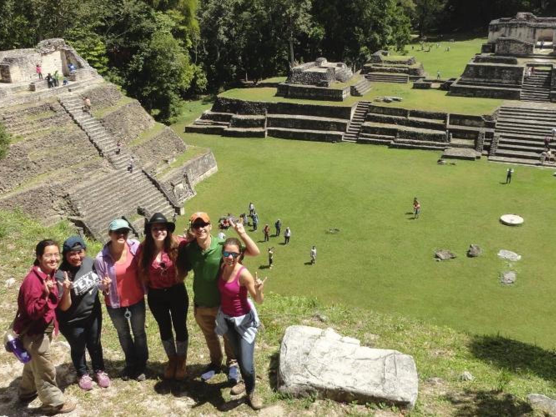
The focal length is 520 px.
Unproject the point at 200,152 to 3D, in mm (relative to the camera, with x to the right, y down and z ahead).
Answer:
(-3193, -2288, 21544)

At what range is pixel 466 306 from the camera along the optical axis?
1172 centimetres

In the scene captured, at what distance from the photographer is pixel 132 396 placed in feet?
18.1

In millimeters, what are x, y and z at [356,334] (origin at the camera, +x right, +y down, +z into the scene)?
(1221, 1960, 8076)

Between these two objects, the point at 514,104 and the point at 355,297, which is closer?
the point at 355,297

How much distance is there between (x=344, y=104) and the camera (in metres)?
27.2

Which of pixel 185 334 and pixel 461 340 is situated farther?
pixel 461 340

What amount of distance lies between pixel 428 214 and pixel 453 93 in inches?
581

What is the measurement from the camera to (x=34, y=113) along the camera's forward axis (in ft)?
57.2

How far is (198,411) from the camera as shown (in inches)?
211

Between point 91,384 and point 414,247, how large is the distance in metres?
10.9

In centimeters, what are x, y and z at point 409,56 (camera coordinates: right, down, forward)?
(1009, -1162, 3962)

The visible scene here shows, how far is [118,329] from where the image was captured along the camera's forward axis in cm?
547

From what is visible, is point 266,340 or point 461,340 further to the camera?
point 461,340

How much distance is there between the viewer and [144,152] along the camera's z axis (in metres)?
19.8

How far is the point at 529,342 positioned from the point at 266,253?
7104 millimetres

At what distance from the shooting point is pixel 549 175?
20155 millimetres

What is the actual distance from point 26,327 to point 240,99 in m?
24.9

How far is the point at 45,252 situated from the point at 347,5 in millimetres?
35214

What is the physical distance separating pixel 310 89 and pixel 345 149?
5.58 meters

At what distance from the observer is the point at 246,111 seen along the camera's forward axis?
1107 inches

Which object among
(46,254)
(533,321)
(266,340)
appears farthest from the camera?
(533,321)

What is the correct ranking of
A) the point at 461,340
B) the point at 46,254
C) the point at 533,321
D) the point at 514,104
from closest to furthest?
the point at 46,254 → the point at 461,340 → the point at 533,321 → the point at 514,104
